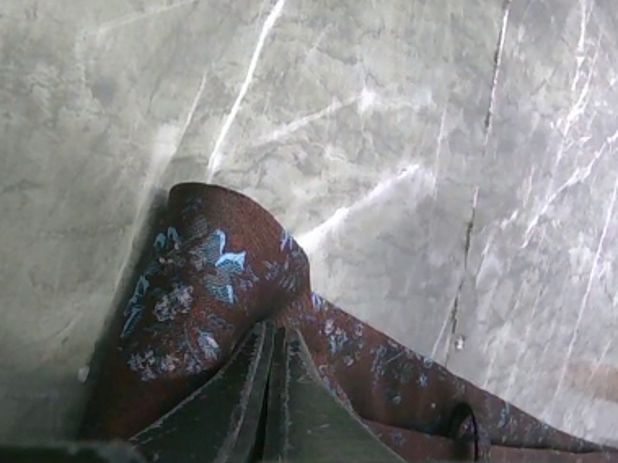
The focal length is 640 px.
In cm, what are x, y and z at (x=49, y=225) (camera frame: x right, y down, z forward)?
(-4.5, -0.1, 11.1)

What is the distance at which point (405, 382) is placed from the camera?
202 mm

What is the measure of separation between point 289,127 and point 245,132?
1.5 centimetres

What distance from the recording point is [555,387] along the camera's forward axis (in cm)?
35.1

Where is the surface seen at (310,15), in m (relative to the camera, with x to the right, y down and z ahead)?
(0.000, -0.053, 0.160)

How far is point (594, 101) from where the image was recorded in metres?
0.35

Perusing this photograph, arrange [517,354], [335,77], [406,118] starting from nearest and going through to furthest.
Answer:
[335,77], [406,118], [517,354]

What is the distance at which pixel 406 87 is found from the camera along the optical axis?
198 mm

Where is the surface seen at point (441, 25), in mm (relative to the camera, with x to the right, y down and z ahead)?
(43, -67, 212)

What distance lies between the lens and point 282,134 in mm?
156

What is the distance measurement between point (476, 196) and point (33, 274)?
6.98 inches

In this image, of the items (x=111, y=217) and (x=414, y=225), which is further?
(x=414, y=225)

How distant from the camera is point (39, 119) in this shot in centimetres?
10.8

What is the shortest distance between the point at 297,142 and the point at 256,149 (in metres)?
0.01

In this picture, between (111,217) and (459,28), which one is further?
(459,28)

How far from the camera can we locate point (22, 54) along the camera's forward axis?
105 mm

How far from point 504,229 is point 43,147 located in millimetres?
206

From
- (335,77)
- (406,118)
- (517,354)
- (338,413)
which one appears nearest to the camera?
(338,413)

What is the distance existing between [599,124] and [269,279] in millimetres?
295

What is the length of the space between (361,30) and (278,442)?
128 mm

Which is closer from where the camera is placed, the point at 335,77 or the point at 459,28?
the point at 335,77

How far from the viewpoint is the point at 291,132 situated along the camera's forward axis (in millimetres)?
158

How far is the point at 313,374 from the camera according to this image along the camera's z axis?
0.362 ft
